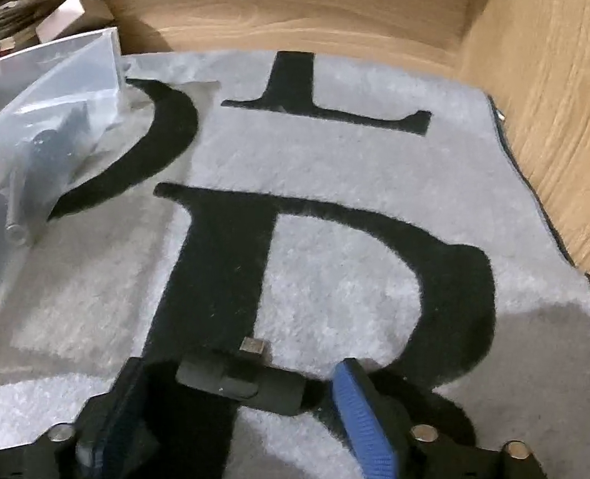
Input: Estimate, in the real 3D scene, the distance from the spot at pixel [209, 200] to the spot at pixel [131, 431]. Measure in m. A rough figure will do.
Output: Around 0.13 metres.
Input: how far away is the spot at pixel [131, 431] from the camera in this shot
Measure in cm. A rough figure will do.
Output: Approximately 8 centimetres.
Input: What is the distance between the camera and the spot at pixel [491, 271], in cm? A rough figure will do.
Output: 16 centimetres, roughly.
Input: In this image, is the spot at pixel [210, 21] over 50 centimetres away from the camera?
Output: No
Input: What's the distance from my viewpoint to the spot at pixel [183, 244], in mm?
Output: I'd say 157 millimetres.
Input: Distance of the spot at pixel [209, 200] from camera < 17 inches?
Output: Yes
